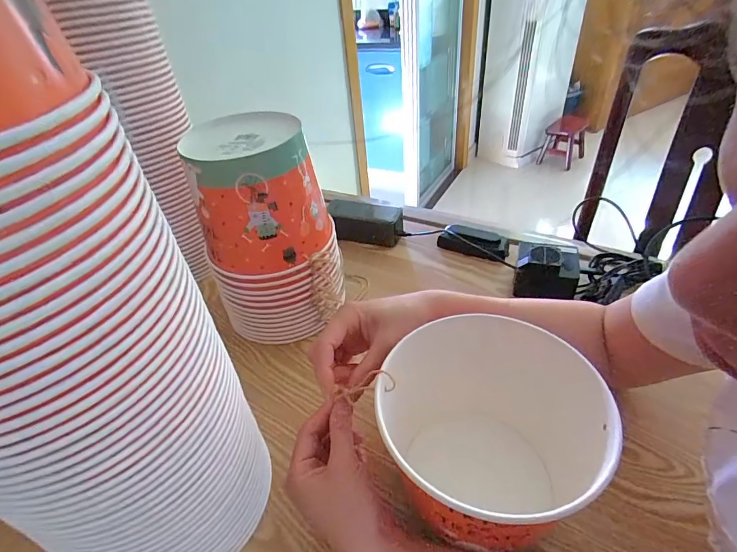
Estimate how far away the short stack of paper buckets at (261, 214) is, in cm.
49.5
